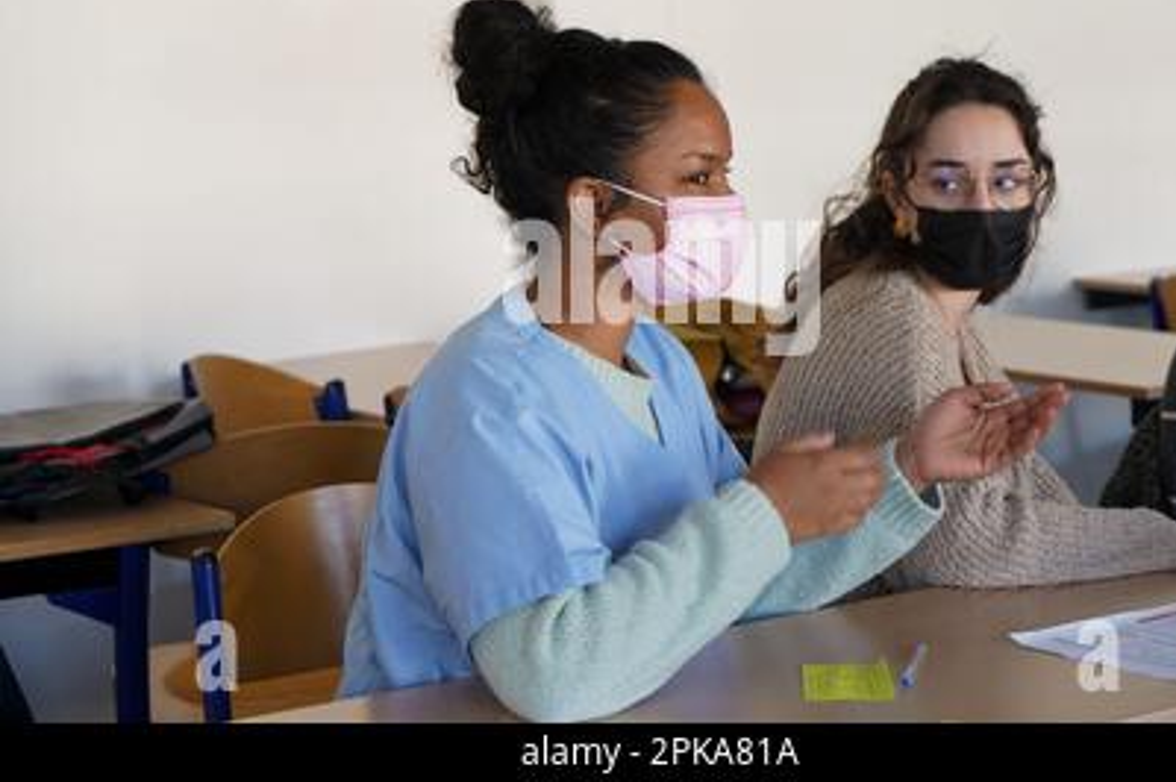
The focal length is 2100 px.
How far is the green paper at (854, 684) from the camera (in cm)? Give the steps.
Opposite edges: (801, 684), (896, 681)
Real size: about 9.3 cm
Size in the image = sqrt((896 - 801)^2 + (684 - 681)^2) = 95 px
Distance = focal length * real size / size in the image = 2100 * 9.3 / 95 = 205.6 cm
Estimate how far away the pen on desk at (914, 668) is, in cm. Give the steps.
Opposite edges: (921, 642), (903, 689)
Real size: about 5.0 cm
Size in the image = sqrt((921 - 903)^2 + (689 - 642)^2) = 50 px
Distance = focal length * real size / size in the image = 2100 * 5.0 / 50 = 210.0 cm
